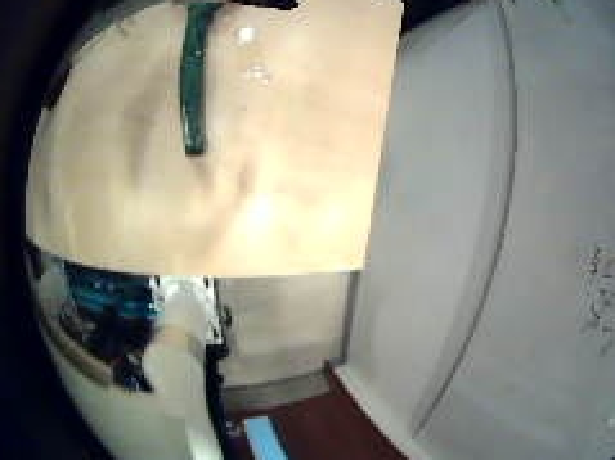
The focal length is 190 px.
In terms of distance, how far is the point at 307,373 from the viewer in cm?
138.4

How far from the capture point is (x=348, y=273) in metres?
1.28

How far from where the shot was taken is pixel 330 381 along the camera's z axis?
1.31 m

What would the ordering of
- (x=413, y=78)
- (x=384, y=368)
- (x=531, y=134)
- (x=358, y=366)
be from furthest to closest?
(x=358, y=366)
(x=384, y=368)
(x=413, y=78)
(x=531, y=134)

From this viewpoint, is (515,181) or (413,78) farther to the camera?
(413,78)

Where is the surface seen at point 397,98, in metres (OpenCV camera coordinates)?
(0.466, -0.761, 0.872)

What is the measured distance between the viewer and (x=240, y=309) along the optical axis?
1.10 m

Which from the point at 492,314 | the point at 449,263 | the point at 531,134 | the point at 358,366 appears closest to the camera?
the point at 531,134

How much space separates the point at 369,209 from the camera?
1.337 feet

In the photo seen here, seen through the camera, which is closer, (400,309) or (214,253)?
(214,253)

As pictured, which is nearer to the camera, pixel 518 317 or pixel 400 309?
pixel 518 317

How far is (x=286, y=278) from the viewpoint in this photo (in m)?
1.15

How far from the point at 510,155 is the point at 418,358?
0.99 metres

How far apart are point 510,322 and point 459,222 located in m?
0.42

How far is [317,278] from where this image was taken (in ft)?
3.96

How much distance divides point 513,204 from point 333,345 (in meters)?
1.49

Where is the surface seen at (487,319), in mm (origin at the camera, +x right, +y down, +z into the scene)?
(594, 341, 440)

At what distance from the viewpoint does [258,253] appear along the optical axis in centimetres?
35.8

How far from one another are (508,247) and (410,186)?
52.7 cm

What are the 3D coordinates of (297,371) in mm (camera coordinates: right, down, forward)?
(-149, 1085, 1343)

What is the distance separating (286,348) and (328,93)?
4.722 feet

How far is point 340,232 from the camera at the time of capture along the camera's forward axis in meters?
0.40

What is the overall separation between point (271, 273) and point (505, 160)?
2.538ft
